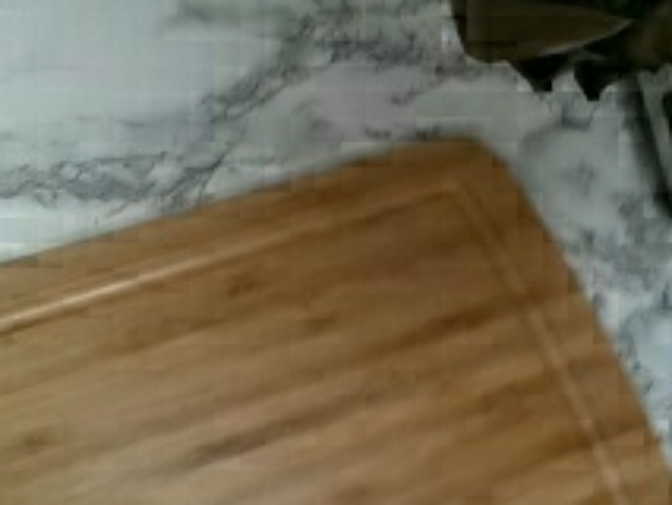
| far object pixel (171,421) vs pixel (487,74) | Pixel (487,74). |
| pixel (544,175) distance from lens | 37.9 cm. |
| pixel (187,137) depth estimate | 37.8 cm. |
